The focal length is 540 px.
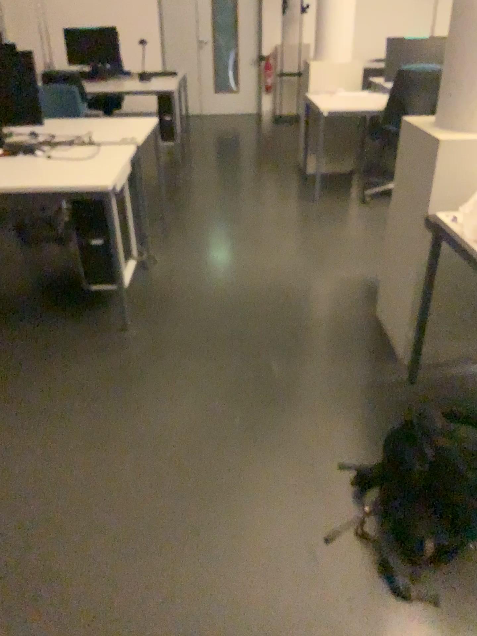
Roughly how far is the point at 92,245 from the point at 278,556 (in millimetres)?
1720

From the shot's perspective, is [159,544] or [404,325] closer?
[159,544]

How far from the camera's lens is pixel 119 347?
2549 mm

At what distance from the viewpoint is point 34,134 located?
315 centimetres

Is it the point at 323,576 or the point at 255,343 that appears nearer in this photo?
the point at 323,576

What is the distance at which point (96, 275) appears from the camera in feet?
8.83

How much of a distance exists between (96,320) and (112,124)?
5.40 feet

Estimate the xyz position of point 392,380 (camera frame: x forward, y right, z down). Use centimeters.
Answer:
(229, 66, 29)

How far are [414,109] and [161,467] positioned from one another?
3.32 m

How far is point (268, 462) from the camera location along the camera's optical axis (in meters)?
1.87

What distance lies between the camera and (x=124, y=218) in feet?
9.57

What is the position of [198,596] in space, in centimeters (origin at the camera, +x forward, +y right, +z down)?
(144, -10, 76)

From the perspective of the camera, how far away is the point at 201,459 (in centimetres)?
188

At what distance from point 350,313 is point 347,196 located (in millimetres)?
2111

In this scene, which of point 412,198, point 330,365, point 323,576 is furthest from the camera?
point 330,365

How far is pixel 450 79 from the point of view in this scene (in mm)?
1999

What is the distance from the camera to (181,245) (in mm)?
3650

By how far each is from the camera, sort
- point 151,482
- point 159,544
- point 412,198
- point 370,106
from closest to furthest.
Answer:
point 159,544
point 151,482
point 412,198
point 370,106

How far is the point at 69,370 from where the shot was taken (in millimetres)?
2391

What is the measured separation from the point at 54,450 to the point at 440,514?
1299 mm

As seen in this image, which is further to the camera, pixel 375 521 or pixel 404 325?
pixel 404 325

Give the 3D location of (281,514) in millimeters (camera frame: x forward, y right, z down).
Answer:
(1672, 135, 632)

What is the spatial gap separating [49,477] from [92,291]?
4.41 ft
